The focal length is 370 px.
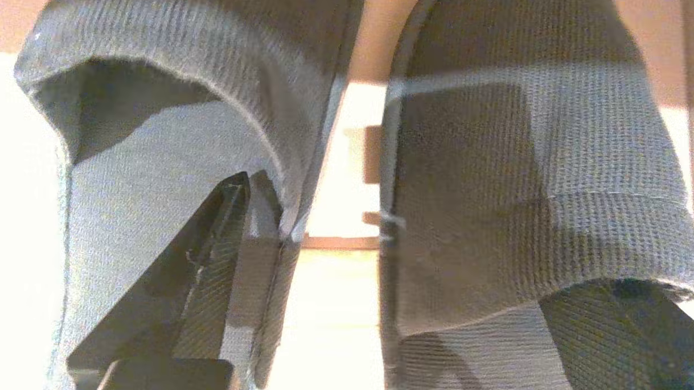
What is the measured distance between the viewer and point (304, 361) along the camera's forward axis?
226 mm

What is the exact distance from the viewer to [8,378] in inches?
7.91

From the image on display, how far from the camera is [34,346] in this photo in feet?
0.661

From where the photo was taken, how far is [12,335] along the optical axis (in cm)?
20.0

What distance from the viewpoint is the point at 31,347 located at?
201 mm

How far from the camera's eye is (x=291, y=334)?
0.224m

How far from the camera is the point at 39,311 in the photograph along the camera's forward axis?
0.201m
